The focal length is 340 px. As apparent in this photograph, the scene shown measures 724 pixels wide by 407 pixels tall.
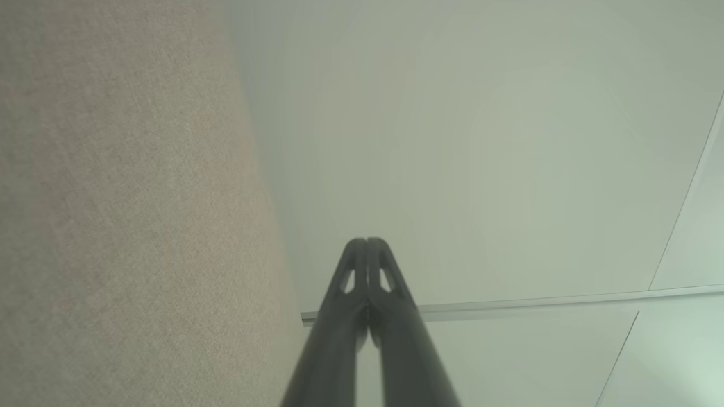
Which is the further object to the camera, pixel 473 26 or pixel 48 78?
pixel 473 26

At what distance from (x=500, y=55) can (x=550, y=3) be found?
4.64 inches

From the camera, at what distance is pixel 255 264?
0.358 meters

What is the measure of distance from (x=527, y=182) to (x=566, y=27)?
31.7cm

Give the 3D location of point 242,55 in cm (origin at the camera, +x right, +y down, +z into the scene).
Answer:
(-22.7, -28.4, 67.3)

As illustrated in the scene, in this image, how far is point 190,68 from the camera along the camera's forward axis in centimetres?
27.5

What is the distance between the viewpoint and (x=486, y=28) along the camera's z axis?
0.643m

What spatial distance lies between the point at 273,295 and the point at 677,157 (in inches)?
35.35

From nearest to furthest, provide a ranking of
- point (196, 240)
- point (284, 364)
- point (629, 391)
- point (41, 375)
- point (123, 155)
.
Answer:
1. point (41, 375)
2. point (123, 155)
3. point (196, 240)
4. point (284, 364)
5. point (629, 391)

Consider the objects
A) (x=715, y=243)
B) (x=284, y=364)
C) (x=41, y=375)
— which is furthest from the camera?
(x=715, y=243)

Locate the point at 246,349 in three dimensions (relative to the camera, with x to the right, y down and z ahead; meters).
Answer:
(-0.107, 0.137, 0.312)

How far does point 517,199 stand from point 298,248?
1.796ft

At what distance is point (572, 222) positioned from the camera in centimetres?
81.1

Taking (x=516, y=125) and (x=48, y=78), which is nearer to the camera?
(x=48, y=78)

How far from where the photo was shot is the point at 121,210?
0.182m

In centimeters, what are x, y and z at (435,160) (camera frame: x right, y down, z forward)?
(16.7, -9.5, 75.9)

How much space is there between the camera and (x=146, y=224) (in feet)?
0.655

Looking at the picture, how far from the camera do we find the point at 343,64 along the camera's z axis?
67.9 centimetres

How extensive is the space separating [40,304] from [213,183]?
0.165 meters

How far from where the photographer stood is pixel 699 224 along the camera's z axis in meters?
0.794

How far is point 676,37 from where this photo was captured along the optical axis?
61.1cm

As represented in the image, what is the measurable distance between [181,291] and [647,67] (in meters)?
0.865

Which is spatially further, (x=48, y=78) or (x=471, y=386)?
(x=471, y=386)
